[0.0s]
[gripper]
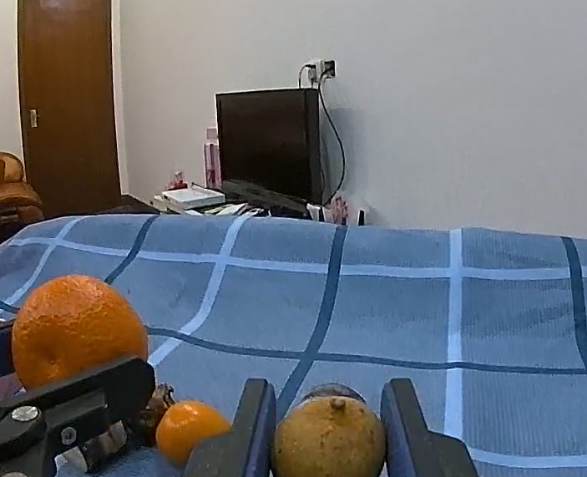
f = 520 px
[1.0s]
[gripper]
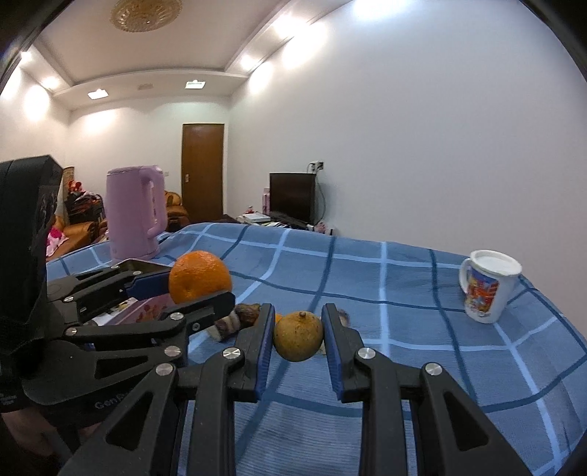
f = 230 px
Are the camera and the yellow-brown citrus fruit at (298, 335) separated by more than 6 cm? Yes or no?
yes

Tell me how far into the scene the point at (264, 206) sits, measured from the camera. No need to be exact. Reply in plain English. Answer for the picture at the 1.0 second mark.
From where the picture was taken, the point at (264, 206) is about 269 cm away.

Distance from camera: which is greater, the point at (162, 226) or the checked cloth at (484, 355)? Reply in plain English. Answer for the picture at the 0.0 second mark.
Given the point at (162, 226) and the checked cloth at (484, 355), the farther one from the lens is the point at (162, 226).

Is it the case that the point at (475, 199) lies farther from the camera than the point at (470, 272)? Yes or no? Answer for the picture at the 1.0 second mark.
yes

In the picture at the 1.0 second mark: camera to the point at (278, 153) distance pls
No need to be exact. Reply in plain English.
Along the camera's viewing axis, the point at (278, 153) is 248 cm out.

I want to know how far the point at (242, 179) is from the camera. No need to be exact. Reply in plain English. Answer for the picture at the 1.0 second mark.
The point at (242, 179) is at a depth of 353 cm.

